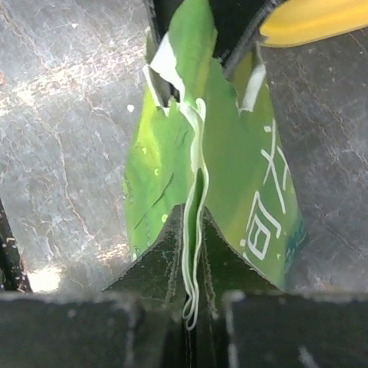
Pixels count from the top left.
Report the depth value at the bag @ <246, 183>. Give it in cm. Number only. 20.4
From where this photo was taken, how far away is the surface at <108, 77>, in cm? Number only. 41.6
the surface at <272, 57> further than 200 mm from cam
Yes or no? yes
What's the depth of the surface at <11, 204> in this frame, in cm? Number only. 42.7
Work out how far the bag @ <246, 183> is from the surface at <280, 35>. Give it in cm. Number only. 16.9
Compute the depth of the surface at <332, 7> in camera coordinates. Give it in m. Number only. 0.306
